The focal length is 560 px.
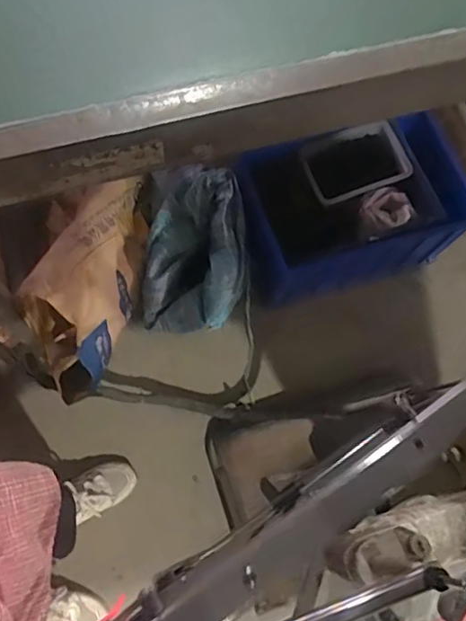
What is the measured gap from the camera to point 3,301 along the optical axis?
997 millimetres

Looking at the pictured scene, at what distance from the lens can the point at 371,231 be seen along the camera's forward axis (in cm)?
131.8

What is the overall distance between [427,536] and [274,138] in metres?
0.52

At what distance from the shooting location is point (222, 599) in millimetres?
343

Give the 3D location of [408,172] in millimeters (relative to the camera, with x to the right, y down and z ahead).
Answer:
(406, -322, 1336)

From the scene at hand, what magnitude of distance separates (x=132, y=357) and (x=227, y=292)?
1.018ft

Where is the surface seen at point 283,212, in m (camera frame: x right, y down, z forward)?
(0.121, -0.241, 1.377)

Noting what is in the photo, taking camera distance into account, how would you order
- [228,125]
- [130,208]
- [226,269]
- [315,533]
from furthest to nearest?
[130,208]
[226,269]
[228,125]
[315,533]

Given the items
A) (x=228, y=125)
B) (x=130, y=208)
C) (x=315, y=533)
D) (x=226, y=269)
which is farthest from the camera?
(x=130, y=208)

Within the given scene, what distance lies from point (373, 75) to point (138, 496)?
3.236 feet

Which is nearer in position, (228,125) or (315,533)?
(315,533)

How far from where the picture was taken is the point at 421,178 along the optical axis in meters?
1.33

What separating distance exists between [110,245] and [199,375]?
0.43 metres

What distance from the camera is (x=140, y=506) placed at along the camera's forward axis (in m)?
1.26

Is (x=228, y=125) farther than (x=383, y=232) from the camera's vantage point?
No

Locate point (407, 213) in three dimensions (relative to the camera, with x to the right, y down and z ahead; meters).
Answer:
(0.401, -0.227, 1.330)

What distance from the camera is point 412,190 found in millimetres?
1336

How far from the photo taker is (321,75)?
71.4 cm

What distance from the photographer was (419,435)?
39.4 centimetres

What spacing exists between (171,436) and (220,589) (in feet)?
3.24

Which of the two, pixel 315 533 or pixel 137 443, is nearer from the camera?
pixel 315 533

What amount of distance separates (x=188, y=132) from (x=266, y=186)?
687 mm

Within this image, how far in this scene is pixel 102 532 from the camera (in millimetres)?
1229
